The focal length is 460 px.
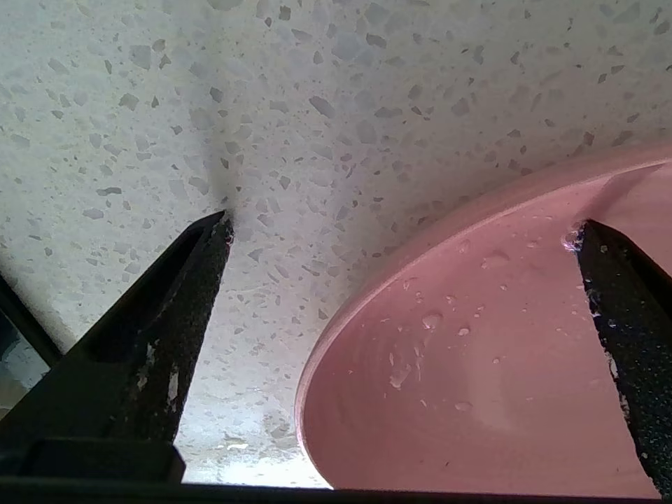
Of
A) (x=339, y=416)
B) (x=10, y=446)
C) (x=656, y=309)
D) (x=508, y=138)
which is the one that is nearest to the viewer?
(x=10, y=446)

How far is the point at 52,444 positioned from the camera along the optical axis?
0.205ft

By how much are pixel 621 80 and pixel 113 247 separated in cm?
14.0

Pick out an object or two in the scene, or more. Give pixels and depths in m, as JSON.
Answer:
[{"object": "pink plate", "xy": [505, 349], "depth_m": 0.152}]

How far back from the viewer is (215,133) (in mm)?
113

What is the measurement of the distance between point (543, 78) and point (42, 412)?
0.373 ft

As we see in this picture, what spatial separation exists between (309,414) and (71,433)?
0.085 metres

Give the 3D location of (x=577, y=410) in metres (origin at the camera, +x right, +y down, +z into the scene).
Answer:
(0.093, 0.061, 0.168)

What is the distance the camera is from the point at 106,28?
3.91 inches

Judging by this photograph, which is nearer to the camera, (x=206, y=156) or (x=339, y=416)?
(x=206, y=156)

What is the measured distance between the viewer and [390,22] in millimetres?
96

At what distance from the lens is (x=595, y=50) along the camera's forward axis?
0.096 metres

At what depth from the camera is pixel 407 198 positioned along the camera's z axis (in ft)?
0.398

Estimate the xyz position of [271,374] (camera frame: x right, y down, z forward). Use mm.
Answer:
(-24, 47, 174)

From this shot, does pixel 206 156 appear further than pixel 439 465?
No

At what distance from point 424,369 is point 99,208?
0.115 metres

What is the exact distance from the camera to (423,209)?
123 millimetres

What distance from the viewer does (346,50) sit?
10.0 cm
